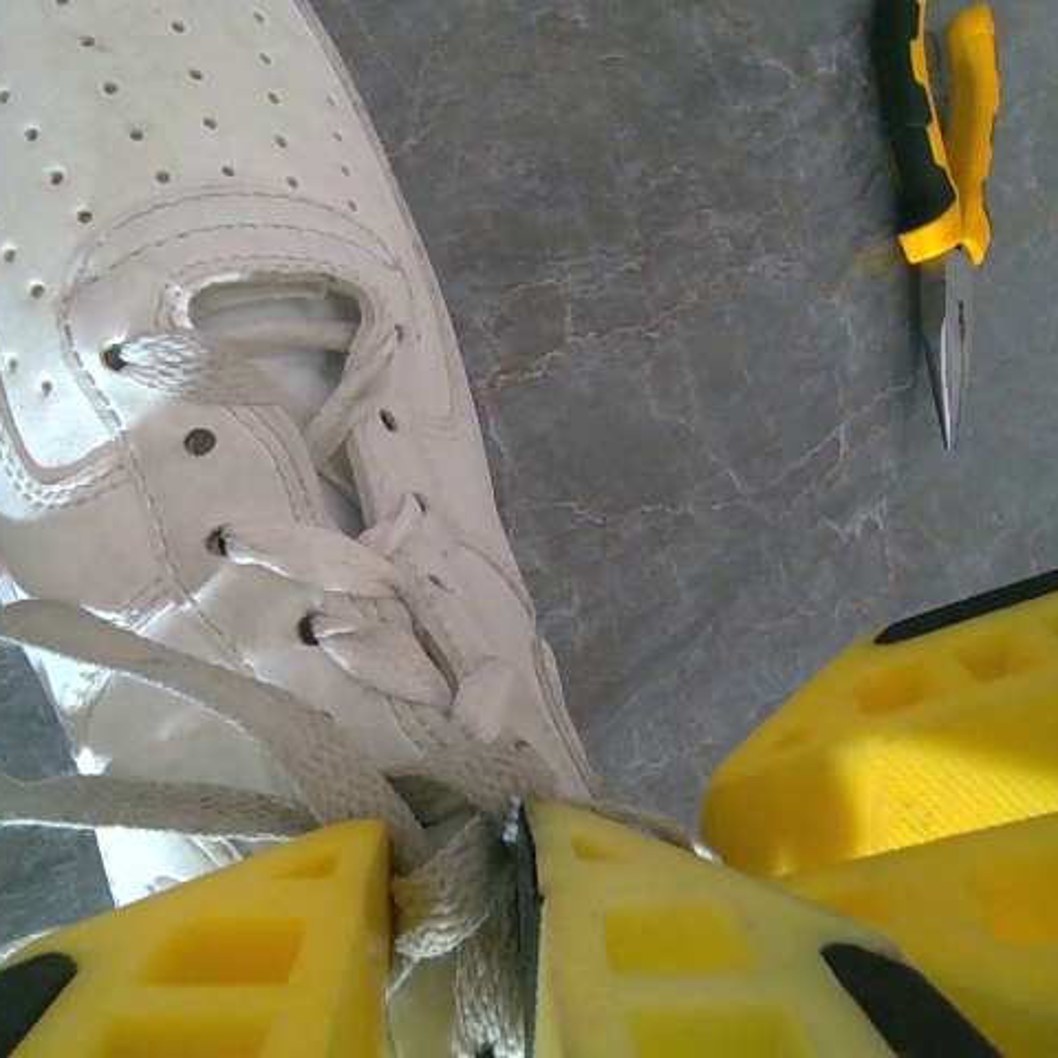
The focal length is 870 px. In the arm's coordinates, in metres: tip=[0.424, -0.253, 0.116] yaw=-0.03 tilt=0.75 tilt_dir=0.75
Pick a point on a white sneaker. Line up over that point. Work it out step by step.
White sneaker: pixel (179, 342)
Going straight down, the gripper lands at: (465, 852)
Offset right in the picture ≈ -0.024 m
Offset up in the picture ≈ 0.059 m
Picture right, in the arm's axes = (cos(yaw), sin(yaw)) = (cos(-0.03), sin(-0.03)) = (1.000, -0.030)
Picture up, in the arm's axes = (-sin(yaw), cos(yaw)) = (0.030, 1.000)
Move = offset right × picture right + offset up × picture up = -0.024 × (1.000, -0.030) + 0.059 × (0.030, 1.000) = (-0.022, 0.060) m
Goal = tip + move = (0.424, -0.253) + (-0.022, 0.060) = (0.402, -0.193) m
Distance to move = √((-0.022)² + 0.060²) = 0.064 m
Lined up to begin with (within 0.02 m)? 0.064 ≥ 0.02, so no
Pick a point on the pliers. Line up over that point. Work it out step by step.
Pliers: pixel (942, 170)
Going straight down, the gripper lands at: (465, 852)
Offset right in the picture ≈ 0.242 m
Offset up in the picture ≈ 0.165 m
Picture right, in the arm's axes = (cos(yaw), sin(yaw)) = (cos(-0.03), sin(-0.03)) = (1.000, -0.030)
Picture up, in the arm's axes = (-sin(yaw), cos(yaw)) = (0.030, 1.000)
Move = offset right × picture right + offset up × picture up = 0.242 × (1.000, -0.030) + 0.165 × (0.030, 1.000) = (0.247, 0.158) m
Goal = tip + move = (0.424, -0.253) + (0.247, 0.158) = (0.671, -0.095) m
Distance to move = √(0.247² + 0.158²) = 0.293 m
Lined up to begin with (within 0.02 m)? 0.293 ≥ 0.02, so no
